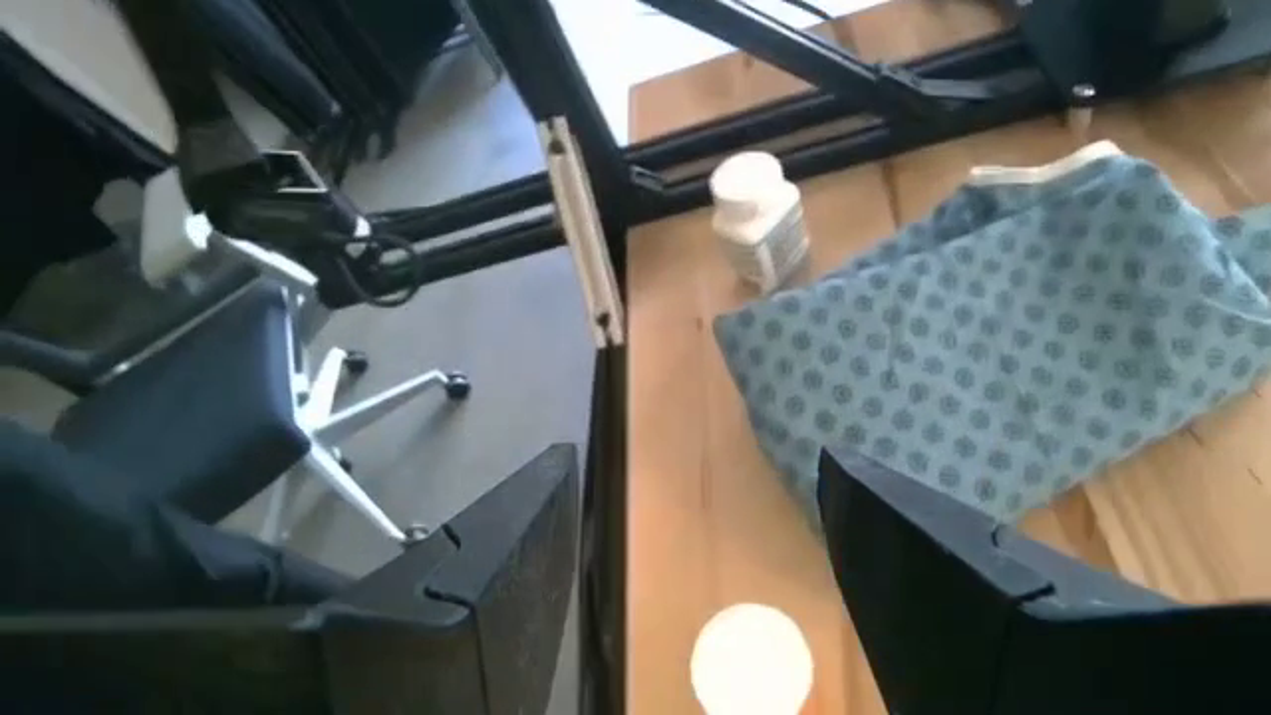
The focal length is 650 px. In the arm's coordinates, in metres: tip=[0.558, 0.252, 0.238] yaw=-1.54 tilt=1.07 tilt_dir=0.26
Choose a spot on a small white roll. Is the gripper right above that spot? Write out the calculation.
Small white roll: at (749, 656)
Spot straight below the gripper: (880, 706)
Offset right in the picture ≈ -0.039 m
Offset up in the picture ≈ 0.009 m
Picture right, in the arm's axes = (cos(yaw), sin(yaw)) = (cos(-1.54), sin(-1.54)) = (0.031, -1.000)
Picture up, in the arm's axes = (-sin(yaw), cos(yaw)) = (1.000, 0.031)
Move = offset right × picture right + offset up × picture up = -0.039 × (0.031, -1.000) + 0.009 × (1.000, 0.031) = (0.008, 0.039) m
Target = tip + move = (0.558, 0.252) + (0.008, 0.039) = (0.566, 0.291) m
Length of the move = √(0.008² + 0.039²) = 0.040 m
Lined up (within 0.02 m)? 0.040 ≥ 0.02, so no
